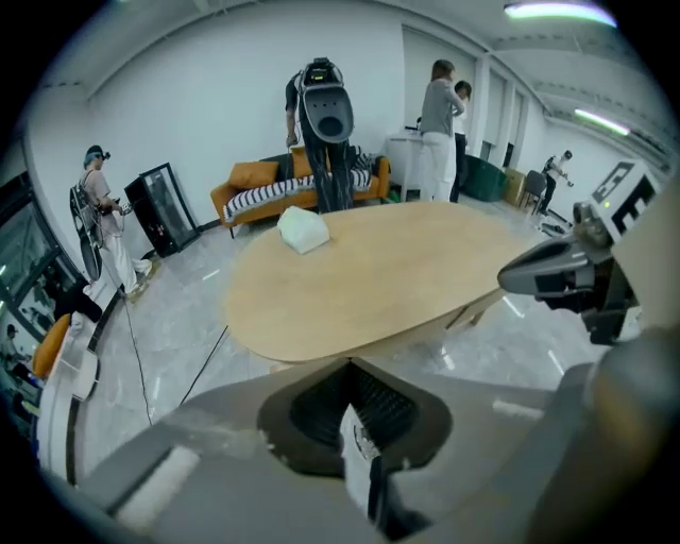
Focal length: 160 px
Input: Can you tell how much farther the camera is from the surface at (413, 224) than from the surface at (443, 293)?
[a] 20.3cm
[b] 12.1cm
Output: [a] 20.3cm
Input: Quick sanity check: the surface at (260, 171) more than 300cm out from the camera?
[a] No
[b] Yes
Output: [a] No
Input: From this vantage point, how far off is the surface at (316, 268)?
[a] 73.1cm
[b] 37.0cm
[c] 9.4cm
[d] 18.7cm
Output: [b] 37.0cm
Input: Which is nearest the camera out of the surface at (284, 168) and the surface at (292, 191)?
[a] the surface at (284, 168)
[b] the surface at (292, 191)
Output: [b] the surface at (292, 191)
